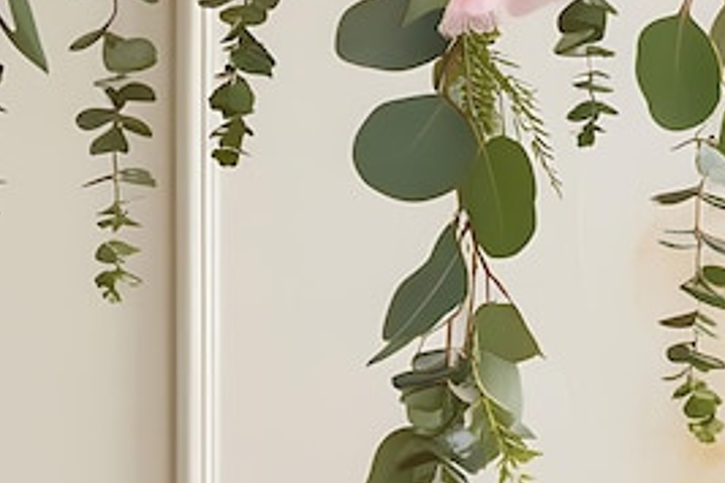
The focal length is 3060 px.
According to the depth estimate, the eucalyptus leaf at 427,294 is 1.39 m from the camera.
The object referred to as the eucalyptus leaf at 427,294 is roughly 0.07 m long.
